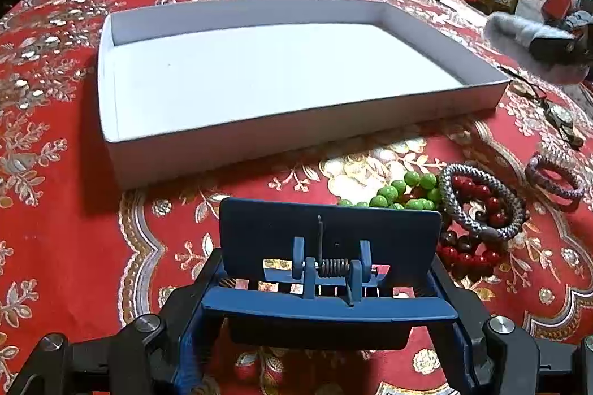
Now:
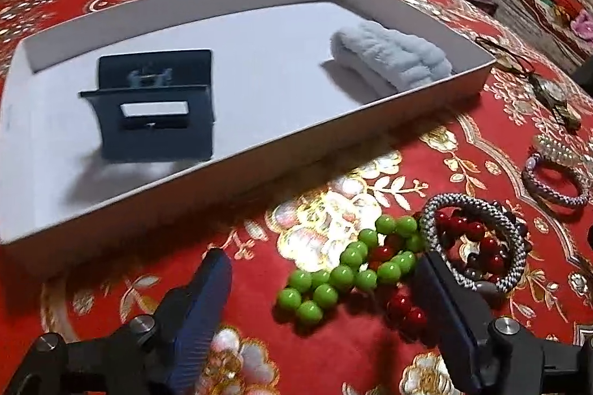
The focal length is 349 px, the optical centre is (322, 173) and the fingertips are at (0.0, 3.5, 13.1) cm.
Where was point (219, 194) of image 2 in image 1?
[280, 147]
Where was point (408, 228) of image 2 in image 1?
[430, 181]
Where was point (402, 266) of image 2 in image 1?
[424, 204]
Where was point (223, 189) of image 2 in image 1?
[283, 143]
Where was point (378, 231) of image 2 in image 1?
[406, 182]
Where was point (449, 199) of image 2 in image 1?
[463, 169]
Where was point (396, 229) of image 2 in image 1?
[421, 182]
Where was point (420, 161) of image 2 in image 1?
[441, 147]
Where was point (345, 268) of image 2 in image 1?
[381, 197]
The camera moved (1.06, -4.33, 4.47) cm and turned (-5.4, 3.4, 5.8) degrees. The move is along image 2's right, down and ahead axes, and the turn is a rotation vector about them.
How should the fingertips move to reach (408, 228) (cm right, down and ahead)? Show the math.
Match in image 1: (430, 181)
Lens distortion: small
Without the rotation = (430, 181) rotated by (5.4, -3.4, -5.8) degrees = (407, 138)
Parallax in y = 138 - 228 = -90 px
Pixels from centre = 138 - 173 = -35 px
Depth = (focal length * move down - pixels from centre * move ahead) / parallax = (349 * (-4.33) - (-35) * 4.47) / (-90) = (-1511.17 - (-156.45)) / (-90) = -1354.72 / (-90) = 15.1 cm
Right of the camera = (x - centre x) * depth / focal length = (408 - 322) * 15.1 / 349 = 3.7 cm
Down from the camera = (y - centre y) * depth / focal length = (228 - 173) * 15.1 / 349 = 2.4 cm
From the fingertips = (right, down, depth) - fingertips = (3.7, 2.4, 15.1) - (0.0, 3.5, 13.1) = (3.7, -1.1, 2.0) cm
Between the fingers? no
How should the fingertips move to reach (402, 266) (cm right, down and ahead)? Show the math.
Match in image 1: (424, 204)
Lens distortion: small
Without the rotation = (424, 204) rotated by (5.4, -3.4, -5.8) degrees = (403, 162)
Parallax in y = 162 - 266 = -104 px
Pixels from centre = 162 - 173 = -11 px
Depth = (focal length * move down - pixels from centre * move ahead) / parallax = (349 * (-4.33) - (-11) * 4.47) / (-104) = (-1511.17 - (-49.17)) / (-104) = -1462 / (-104) = 14.1 cm
Right of the camera: about 3.4 cm
Down from the camera: about 3.9 cm
From the fingertips = (right, down, depth) - fingertips = (3.4, 3.9, 14.1) - (0.0, 3.5, 13.1) = (3.4, 0.4, 1.0) cm
Between the fingers? maybe
